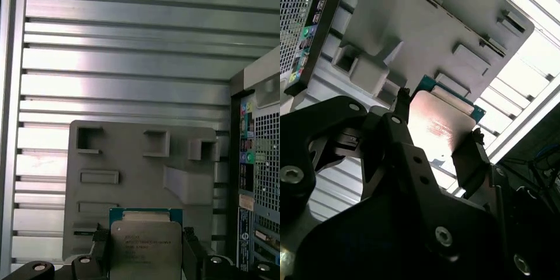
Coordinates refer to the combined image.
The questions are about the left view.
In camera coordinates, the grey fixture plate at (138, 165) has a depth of 0.371m.
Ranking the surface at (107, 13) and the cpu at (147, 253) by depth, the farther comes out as the surface at (107, 13).
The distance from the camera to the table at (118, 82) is 0.382m.
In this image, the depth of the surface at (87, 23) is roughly 0.382m.
